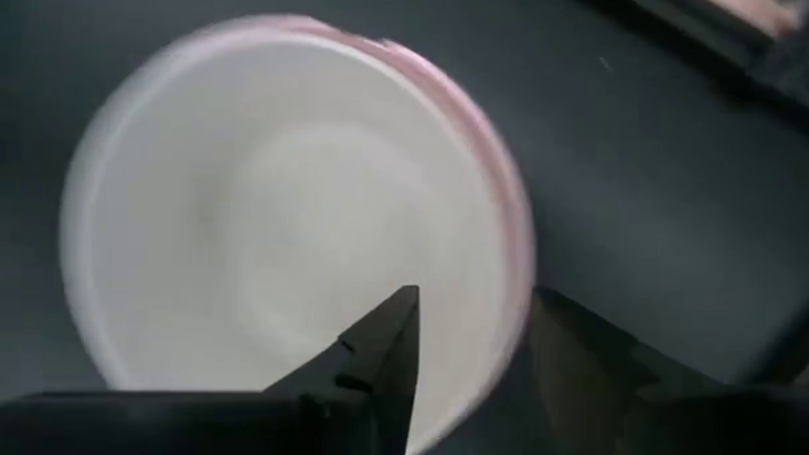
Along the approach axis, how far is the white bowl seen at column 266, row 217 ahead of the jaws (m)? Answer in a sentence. Only counting the approach direction, the white bowl seen at column 266, row 217 is forward of the fingertip plane by 0.100 metres.
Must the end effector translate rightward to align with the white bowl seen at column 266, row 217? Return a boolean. False
